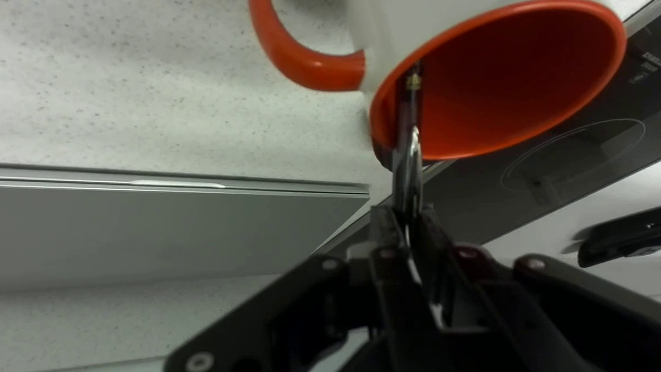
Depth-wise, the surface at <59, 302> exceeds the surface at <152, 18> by 26 centimetres.
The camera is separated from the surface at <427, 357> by 8 centimetres.
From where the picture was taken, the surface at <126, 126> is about 27 centimetres away.
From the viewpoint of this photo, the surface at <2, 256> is 37 centimetres away.
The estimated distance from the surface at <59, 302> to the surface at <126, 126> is 31 centimetres.
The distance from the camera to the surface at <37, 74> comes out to 22 centimetres.
